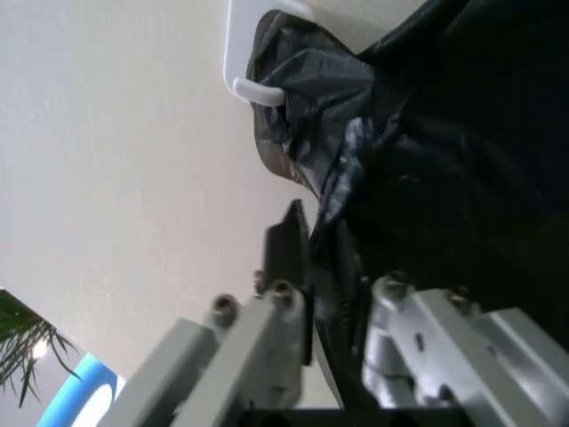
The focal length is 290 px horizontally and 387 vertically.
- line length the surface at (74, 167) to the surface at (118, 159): 3 inches
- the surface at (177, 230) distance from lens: 11 inches
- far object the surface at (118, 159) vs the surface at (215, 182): the surface at (118, 159)
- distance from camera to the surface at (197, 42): 7 inches
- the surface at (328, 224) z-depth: 5 inches
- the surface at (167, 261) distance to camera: 12 inches
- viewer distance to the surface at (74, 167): 12 inches
